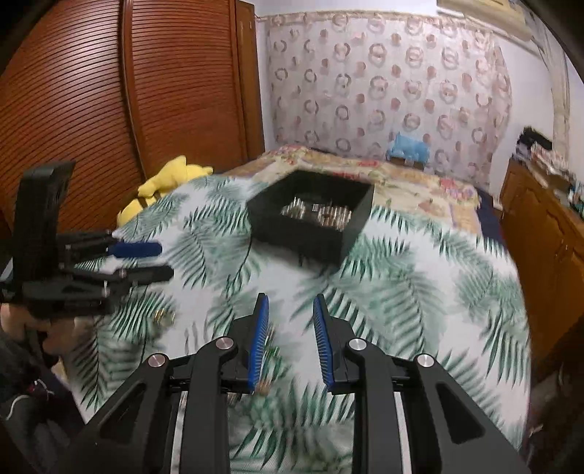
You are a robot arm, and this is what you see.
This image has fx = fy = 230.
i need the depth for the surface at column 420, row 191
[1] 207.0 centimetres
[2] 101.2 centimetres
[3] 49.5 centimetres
2
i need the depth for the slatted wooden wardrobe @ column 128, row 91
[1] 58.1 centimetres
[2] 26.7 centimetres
1
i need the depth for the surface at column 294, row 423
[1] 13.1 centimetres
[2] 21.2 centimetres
1
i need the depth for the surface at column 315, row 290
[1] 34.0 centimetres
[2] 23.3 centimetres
2
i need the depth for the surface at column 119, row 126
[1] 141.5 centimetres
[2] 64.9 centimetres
2
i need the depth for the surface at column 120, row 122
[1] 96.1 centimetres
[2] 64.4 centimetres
2
